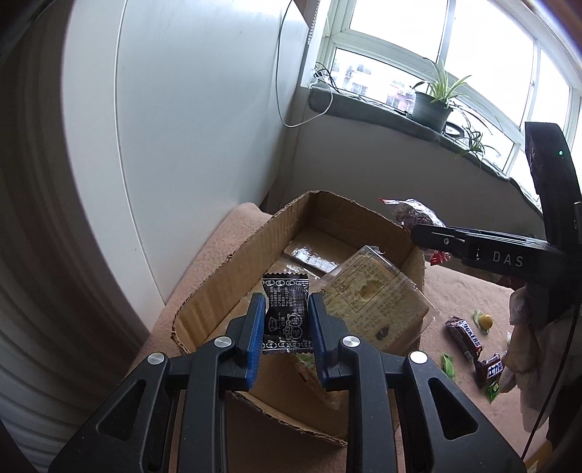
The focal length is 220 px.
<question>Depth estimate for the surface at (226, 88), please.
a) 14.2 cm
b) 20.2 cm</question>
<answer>b</answer>
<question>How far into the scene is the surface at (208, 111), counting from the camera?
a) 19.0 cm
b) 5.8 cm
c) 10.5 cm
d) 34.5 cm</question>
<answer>a</answer>
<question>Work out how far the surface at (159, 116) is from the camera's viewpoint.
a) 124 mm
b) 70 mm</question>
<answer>a</answer>
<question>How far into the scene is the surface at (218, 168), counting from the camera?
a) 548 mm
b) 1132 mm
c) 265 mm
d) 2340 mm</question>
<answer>c</answer>
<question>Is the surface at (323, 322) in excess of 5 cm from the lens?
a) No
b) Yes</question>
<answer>b</answer>
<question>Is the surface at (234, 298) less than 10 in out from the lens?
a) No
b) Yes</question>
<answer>b</answer>
